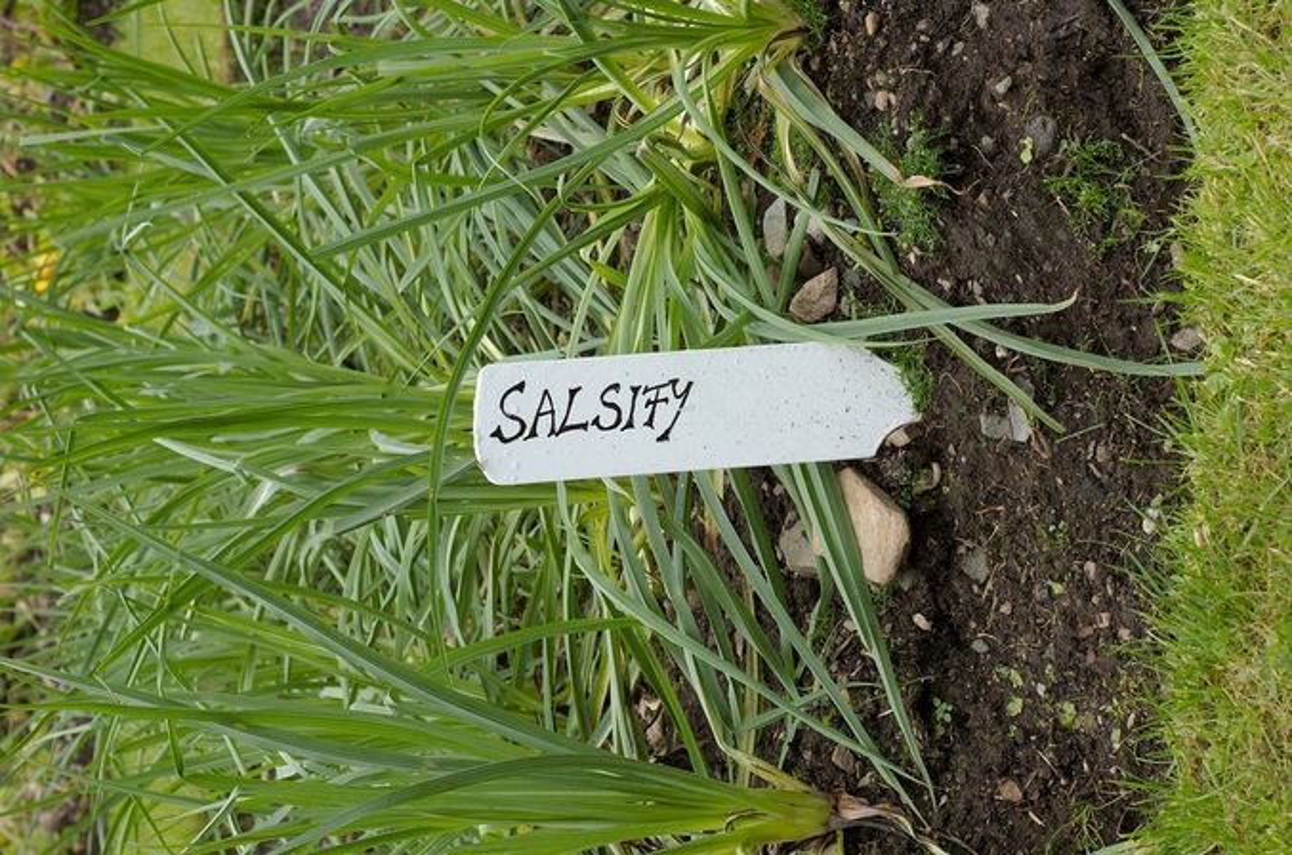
**Question:** How wide is the garden label stake, for grasping purposes in cm?
**Answer:** 5.7 centimetres.

**Question:** Looking at this photo, what's the depth of the garden label stake in cm?
**Answer:** 100.4 centimetres.

